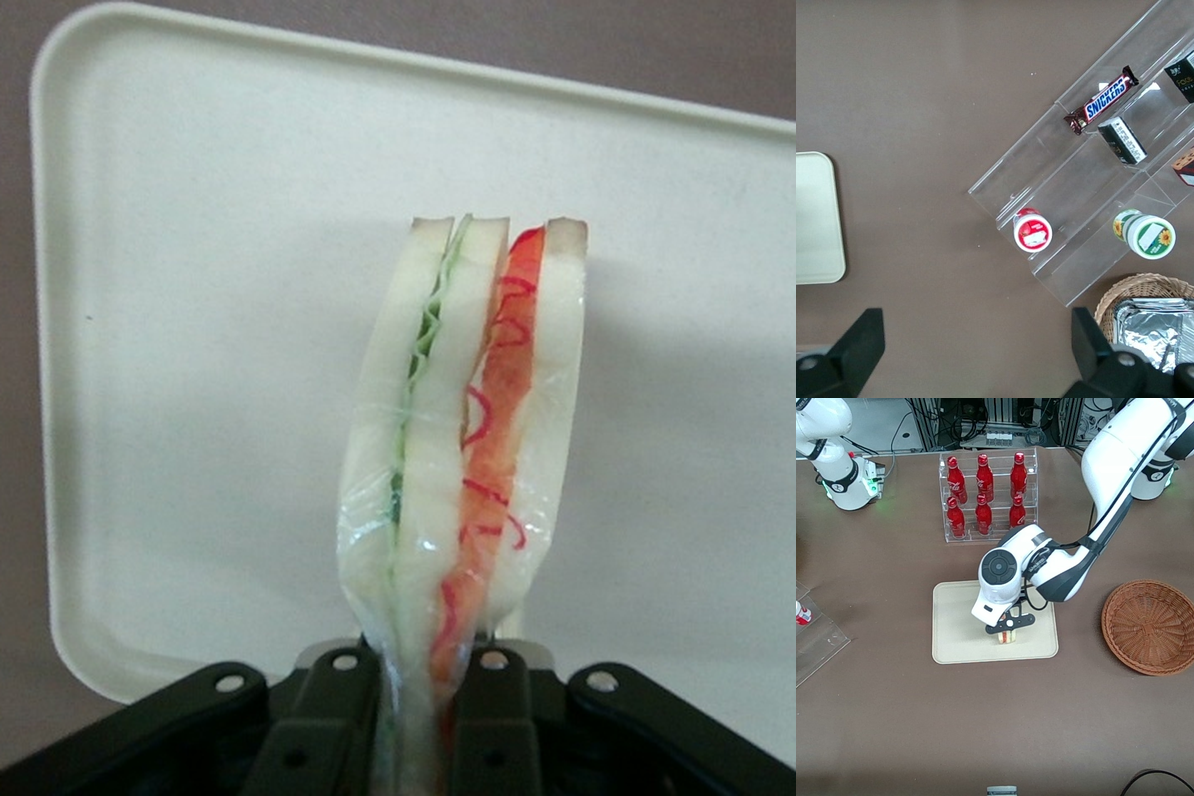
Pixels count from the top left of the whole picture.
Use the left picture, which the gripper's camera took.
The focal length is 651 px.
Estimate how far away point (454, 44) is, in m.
0.208
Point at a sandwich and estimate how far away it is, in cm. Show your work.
Position in the image: (458, 479)
Opposite edges: (340, 484), (556, 521)
Span in the image = √((556 - 340)² + (521 - 484)²) = 219 px
Real span ≈ 4.6 cm
Depth = focal length · real span / span in the image = 651 · 4.6 / 219 = 13.7 cm
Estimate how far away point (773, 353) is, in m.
0.231
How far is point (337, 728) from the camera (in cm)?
9.3
